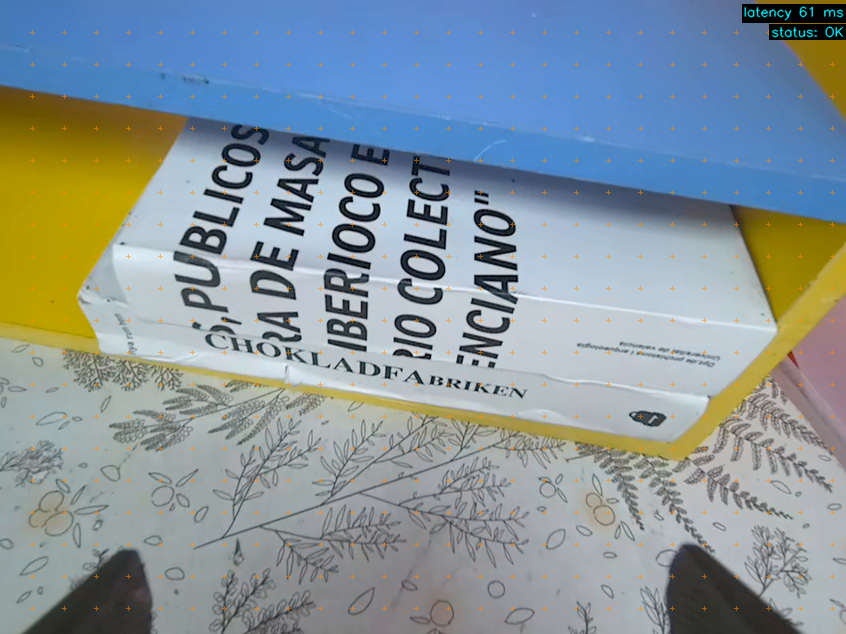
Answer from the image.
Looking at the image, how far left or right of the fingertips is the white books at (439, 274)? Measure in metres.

right: 0.012

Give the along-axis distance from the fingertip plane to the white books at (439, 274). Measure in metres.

0.098

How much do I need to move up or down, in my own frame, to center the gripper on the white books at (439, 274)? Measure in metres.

up: 0.008

